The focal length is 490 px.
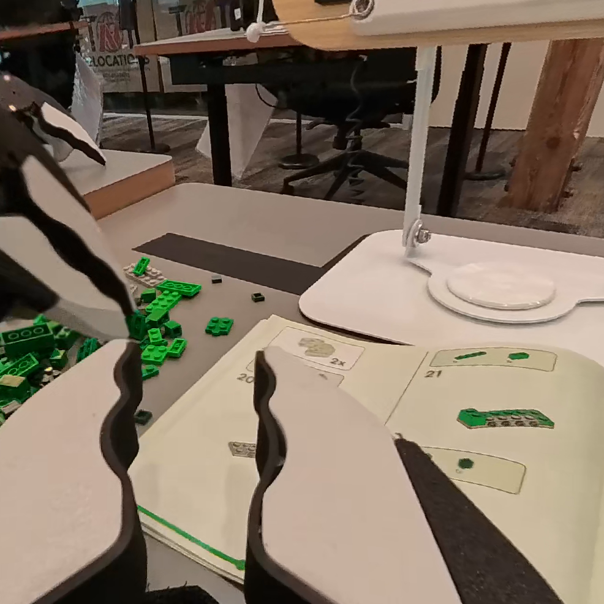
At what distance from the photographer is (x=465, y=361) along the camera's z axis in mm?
276

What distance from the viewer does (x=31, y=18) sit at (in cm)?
15.3

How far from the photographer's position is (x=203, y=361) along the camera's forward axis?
301 millimetres

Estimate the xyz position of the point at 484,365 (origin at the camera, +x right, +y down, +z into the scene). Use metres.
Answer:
(0.086, 0.035, 0.268)

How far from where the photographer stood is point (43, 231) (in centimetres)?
22.9

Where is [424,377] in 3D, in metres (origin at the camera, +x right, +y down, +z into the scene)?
(0.060, 0.042, 0.273)

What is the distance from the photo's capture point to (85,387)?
0.318 ft

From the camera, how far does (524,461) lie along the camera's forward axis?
0.205 m

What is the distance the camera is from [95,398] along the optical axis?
0.094 m

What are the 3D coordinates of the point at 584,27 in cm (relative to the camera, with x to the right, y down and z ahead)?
(11.8, -11.6, 27.7)

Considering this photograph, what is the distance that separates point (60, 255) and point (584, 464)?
251 millimetres

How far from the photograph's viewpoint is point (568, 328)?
0.331m

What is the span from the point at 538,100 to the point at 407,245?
212.7cm

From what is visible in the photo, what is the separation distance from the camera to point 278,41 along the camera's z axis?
5.497ft
